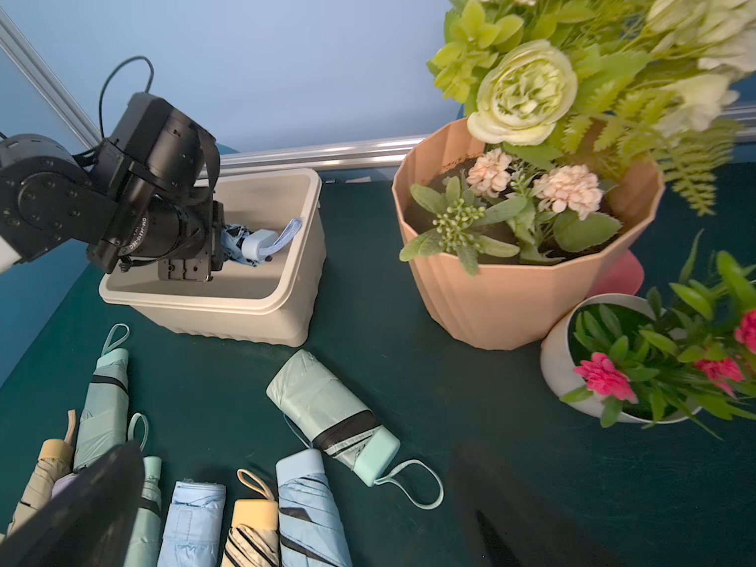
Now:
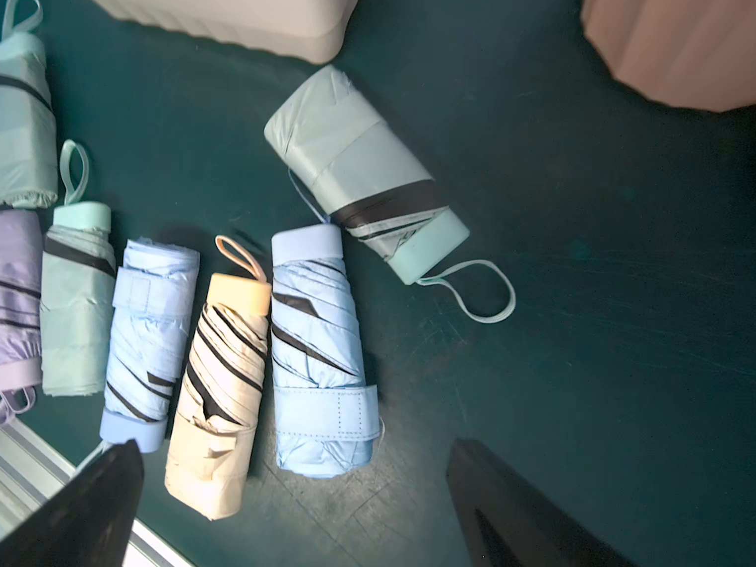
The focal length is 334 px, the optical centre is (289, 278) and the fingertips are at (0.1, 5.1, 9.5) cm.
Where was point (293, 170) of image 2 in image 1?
[286, 414]
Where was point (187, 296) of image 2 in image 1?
[217, 522]
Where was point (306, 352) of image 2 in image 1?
[306, 554]
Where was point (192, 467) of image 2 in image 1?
out of view
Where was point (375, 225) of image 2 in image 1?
[339, 445]
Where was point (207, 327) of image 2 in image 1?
[233, 547]
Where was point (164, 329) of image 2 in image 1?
[200, 554]
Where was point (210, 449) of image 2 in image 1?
out of view
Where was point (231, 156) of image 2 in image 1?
[245, 410]
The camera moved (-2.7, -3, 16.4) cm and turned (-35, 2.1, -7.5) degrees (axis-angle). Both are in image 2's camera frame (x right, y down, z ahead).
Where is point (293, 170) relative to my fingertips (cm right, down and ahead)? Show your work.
Match in image 1: (286, 414)
Lens distortion: small, but non-square pixels can throw off triangulation
Depth by eye ≈ 26.7 cm
Right of the camera ≈ 0.3 cm
Down from the camera ≈ -8.0 cm
Offset = (right, down, depth) - fingertips = (0.3, -8.0, 26.7) - (0.1, 5.1, 9.5) = (0.2, -13.1, 17.2) cm
Between the fingers? no
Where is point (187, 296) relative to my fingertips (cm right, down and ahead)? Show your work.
Match in image 1: (217, 522)
Lens distortion: small, but non-square pixels can throw off triangulation
Depth by eye ≈ 27.2 cm
Right of the camera ≈ -8.4 cm
Down from the camera ≈ 1.3 cm
Offset = (right, down, depth) - fingertips = (-8.4, 1.3, 27.2) - (0.1, 5.1, 9.5) = (-8.5, -3.8, 17.7) cm
Between the fingers? no
